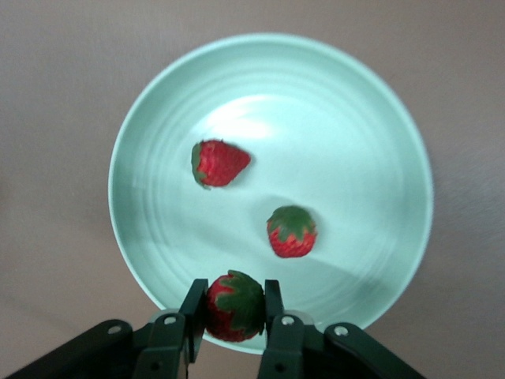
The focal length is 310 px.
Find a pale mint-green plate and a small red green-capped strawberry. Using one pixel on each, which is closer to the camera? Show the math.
Pale mint-green plate: pixel (332, 140), depth ≈ 19.2 cm
Small red green-capped strawberry: pixel (235, 298), depth ≈ 14.0 cm
Depths: 14.0 < 19.2
Answer: small red green-capped strawberry
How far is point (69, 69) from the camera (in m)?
0.216
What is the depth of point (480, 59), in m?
0.174
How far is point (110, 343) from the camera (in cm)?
10.2
